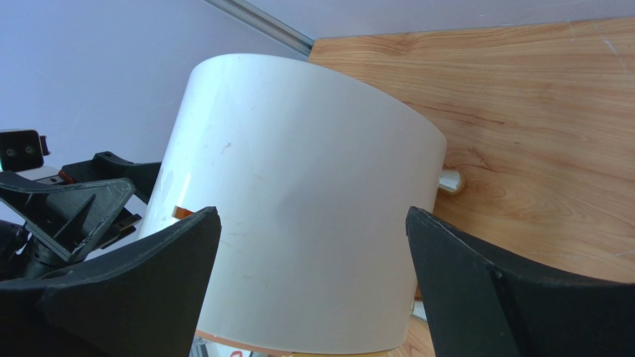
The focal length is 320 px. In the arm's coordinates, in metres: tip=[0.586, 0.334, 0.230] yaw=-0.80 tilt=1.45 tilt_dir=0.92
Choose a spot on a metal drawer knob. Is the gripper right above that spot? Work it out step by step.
Metal drawer knob: at (449, 182)
Going straight down, the gripper lands at: (510, 271)
Error right in the image ≈ -0.022 m
Error up in the image ≈ 0.084 m
Image right, in the arm's axes = (cos(yaw), sin(yaw)) = (cos(-0.80), sin(-0.80)) = (0.697, -0.717)
Image up, in the arm's axes = (-sin(yaw), cos(yaw)) = (0.717, 0.697)
Move = error right × image right + error up × image up = -0.022 × (0.697, -0.717) + 0.084 × (0.717, 0.697) = (0.045, 0.074) m
New position = tip + move = (0.586, 0.334) + (0.045, 0.074) = (0.631, 0.408) m
Distance to move = √(0.045² + 0.074²) = 0.087 m
Lined up (within 0.02 m)? 0.087 ≥ 0.02, so no
